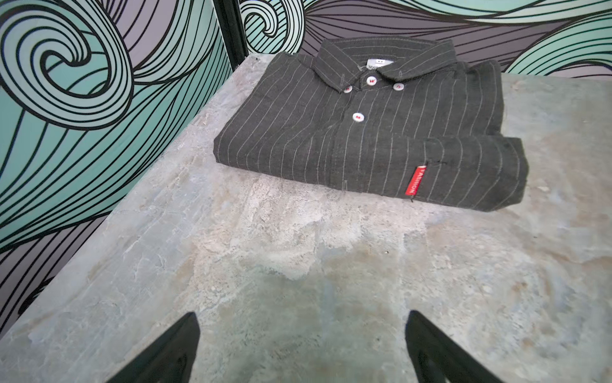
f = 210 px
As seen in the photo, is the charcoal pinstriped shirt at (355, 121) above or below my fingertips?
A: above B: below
A: above
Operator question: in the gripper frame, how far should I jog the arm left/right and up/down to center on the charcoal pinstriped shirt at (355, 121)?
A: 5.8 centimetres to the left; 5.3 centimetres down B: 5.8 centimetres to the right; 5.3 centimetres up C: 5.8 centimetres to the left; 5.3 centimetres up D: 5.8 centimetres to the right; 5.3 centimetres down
B: 5.8 centimetres to the right; 5.3 centimetres up
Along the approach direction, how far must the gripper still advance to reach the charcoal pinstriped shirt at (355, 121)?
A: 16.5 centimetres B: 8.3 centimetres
A: 16.5 centimetres
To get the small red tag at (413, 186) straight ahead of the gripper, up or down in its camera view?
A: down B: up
B: up
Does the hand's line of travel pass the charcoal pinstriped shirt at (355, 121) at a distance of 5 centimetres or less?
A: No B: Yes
A: No
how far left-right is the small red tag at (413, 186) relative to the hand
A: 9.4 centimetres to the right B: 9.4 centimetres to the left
A: 9.4 centimetres to the right
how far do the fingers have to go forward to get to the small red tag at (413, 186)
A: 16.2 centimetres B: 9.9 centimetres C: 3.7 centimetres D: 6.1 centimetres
B: 9.9 centimetres
